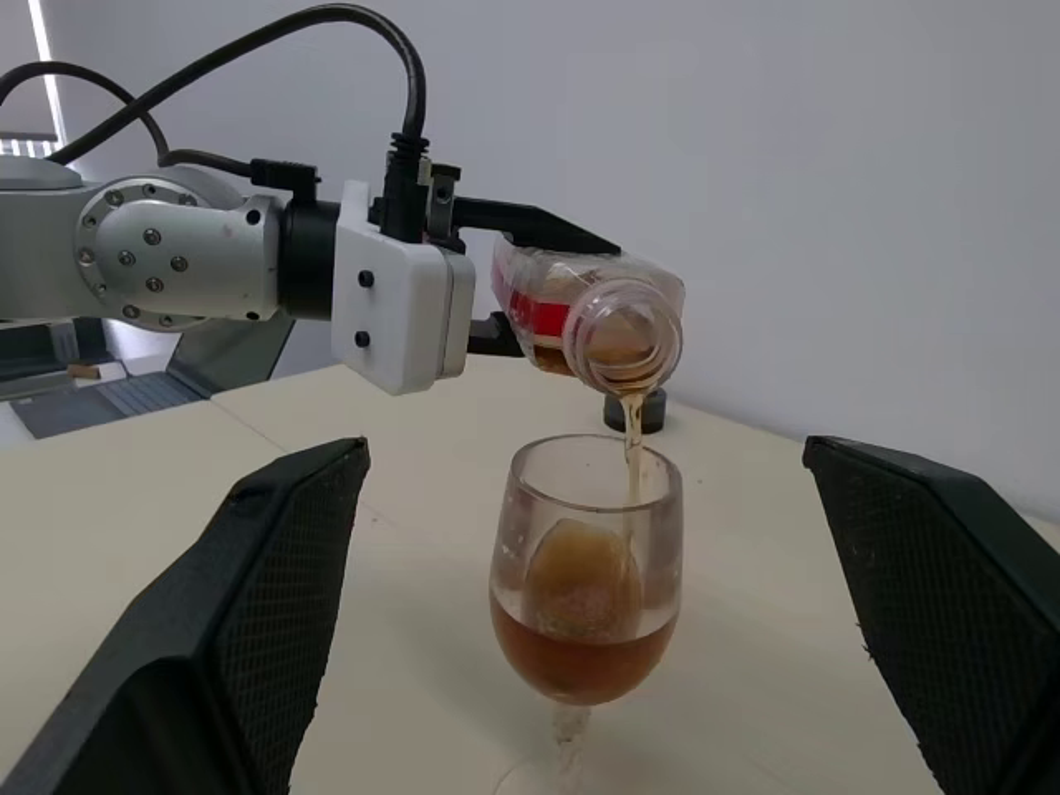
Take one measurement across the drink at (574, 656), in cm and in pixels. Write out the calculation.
Physical size ≈ 5.5 cm
Edges: (501, 646), (653, 667)
Size in pixels = √((653 − 501)² + (667 − 646)²) = 153 px
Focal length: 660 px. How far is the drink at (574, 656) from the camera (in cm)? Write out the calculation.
Distance from the camera = focal length × physical size ÷ size in pixels = 660 × 5.5 ÷ 153 = 23.7 cm
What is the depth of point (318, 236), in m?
0.23
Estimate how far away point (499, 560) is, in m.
0.24
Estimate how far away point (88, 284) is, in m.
0.22
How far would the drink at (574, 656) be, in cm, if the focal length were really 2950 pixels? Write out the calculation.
Distance from the camera = focal length × physical size ÷ size in pixels = 2950 × 5.5 ÷ 153 = 106.0 cm
